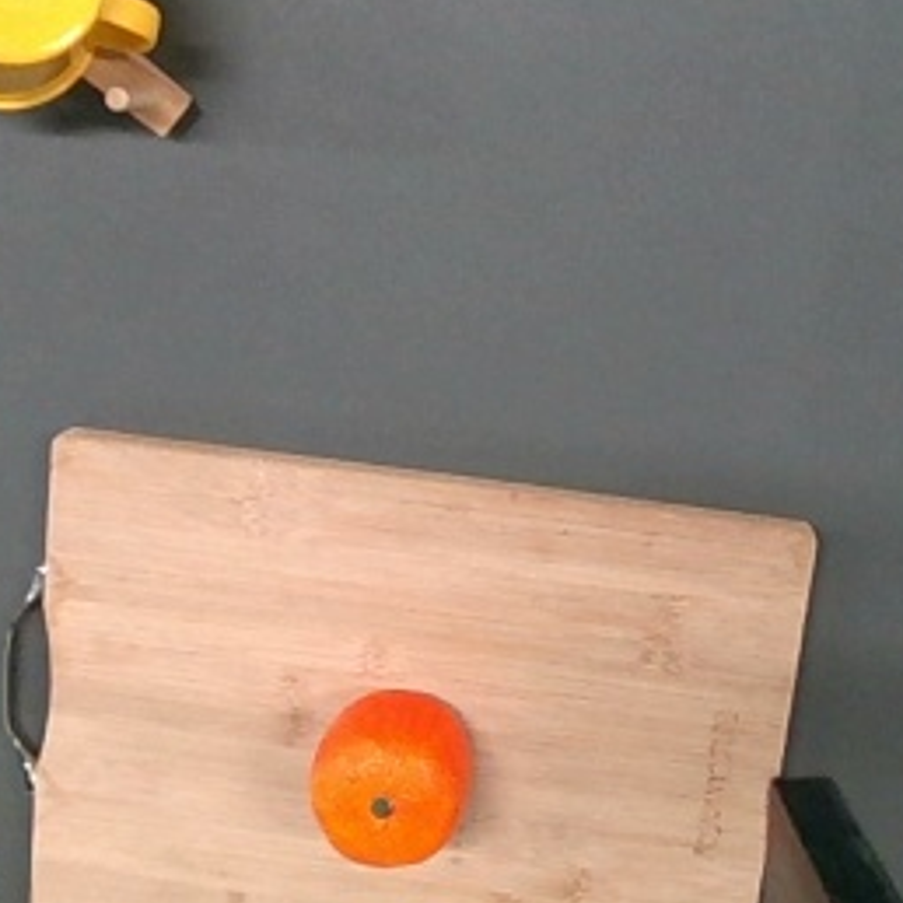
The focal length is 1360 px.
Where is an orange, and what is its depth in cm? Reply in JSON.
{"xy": [393, 764], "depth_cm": 54.5}
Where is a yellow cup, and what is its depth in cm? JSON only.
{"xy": [5, 1], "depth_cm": 46.5}
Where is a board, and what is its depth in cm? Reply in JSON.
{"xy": [236, 589], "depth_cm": 59.7}
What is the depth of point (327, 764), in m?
0.555
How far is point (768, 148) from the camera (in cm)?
55.5
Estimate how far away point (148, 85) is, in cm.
54.8
